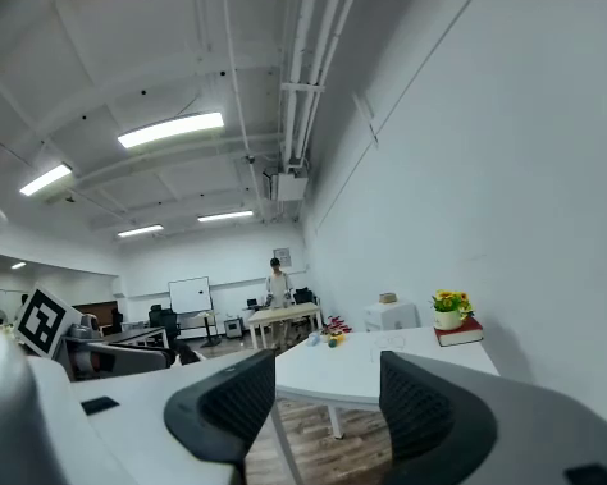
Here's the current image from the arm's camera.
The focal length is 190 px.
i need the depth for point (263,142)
314 cm

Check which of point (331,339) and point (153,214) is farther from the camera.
point (153,214)

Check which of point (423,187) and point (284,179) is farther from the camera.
point (284,179)

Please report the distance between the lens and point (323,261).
382 cm

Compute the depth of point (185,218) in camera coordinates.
516 cm

